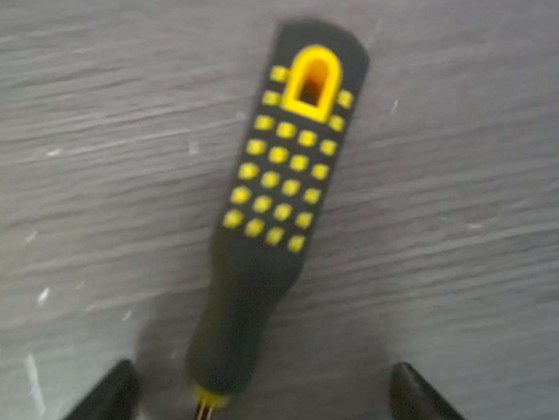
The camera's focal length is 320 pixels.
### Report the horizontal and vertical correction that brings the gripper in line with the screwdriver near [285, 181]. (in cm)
right: 0 centimeters / up: 5 centimeters

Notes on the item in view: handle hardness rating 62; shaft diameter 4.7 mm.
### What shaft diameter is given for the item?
The shaft diameter is given as 4.7 mm.

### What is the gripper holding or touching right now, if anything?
The gripper isn't holding or touching anything.

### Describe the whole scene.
A tool with a black handle covered in yellow raised squares lies on a grey surface with a streaky, wood-like grain. The surface has some pale scuffs and marks, and the picture is a little blurry. Two dark tips show at the bottom edge of the view.

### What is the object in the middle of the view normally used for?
Turning screws.

